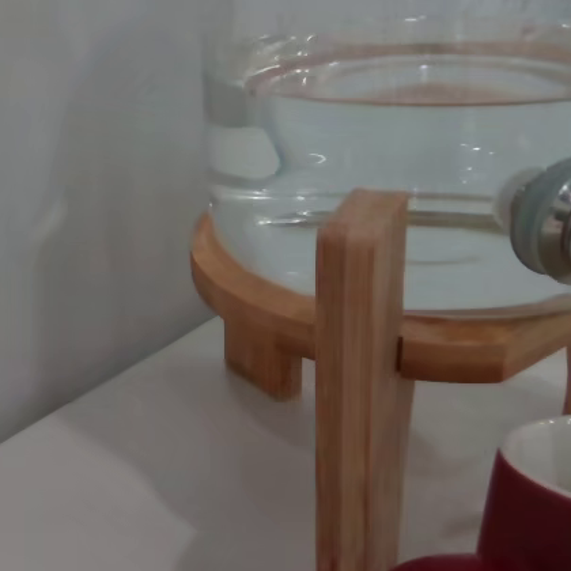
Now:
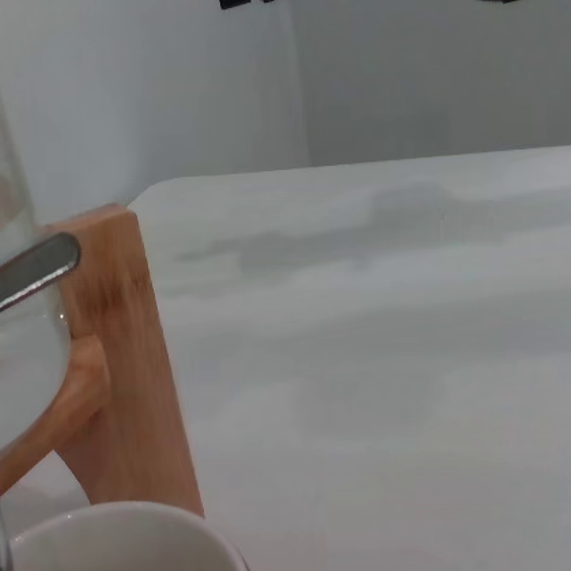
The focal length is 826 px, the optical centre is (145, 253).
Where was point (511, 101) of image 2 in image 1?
out of view
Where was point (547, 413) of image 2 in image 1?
out of view
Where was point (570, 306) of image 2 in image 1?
out of view
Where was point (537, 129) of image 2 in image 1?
out of view
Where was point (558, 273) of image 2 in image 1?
out of view
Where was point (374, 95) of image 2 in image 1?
out of view
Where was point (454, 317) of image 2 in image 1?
out of view
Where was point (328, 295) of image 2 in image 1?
out of view
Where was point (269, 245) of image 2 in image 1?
out of view
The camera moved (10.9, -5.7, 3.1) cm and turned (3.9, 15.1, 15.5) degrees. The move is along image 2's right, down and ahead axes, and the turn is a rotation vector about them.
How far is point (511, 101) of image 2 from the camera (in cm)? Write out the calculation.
Same point in image 1: out of view, so can't triangulate
Depth ≈ 109.7 cm
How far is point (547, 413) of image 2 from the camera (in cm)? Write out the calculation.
Same point in image 1: out of view, so can't triangulate
Depth ≈ 35.9 cm
